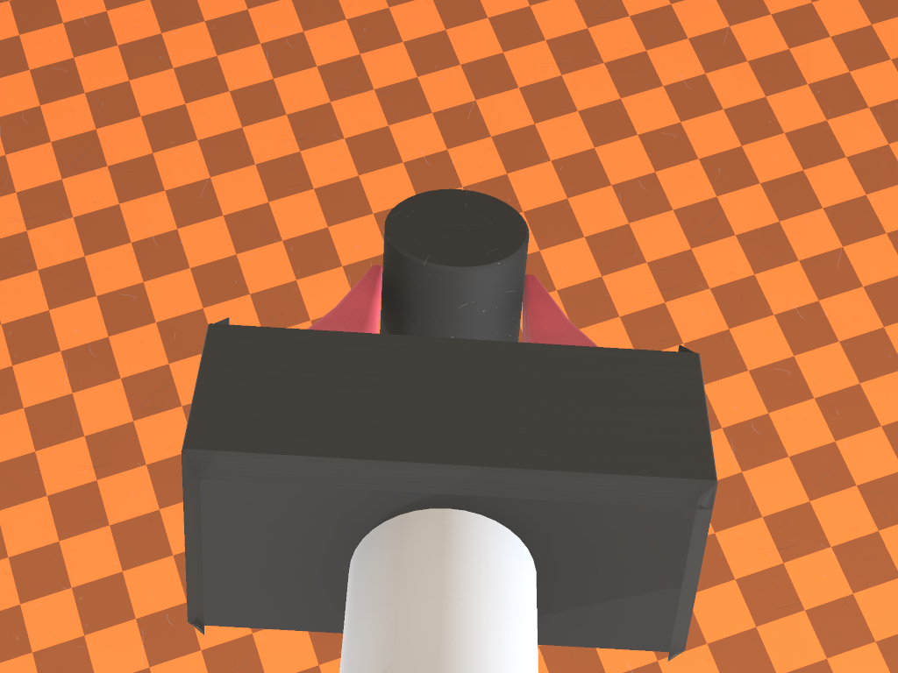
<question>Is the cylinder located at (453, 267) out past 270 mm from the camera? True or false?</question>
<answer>true</answer>
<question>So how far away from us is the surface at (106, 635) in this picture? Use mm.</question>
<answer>That's 1491 mm.</answer>
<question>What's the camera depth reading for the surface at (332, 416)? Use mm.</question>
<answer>Somewhere near 447 mm.</answer>
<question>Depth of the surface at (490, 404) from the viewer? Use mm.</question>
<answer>The depth is 454 mm.</answer>
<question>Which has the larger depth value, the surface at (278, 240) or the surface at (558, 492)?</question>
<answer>The surface at (278, 240) lies farther out.</answer>
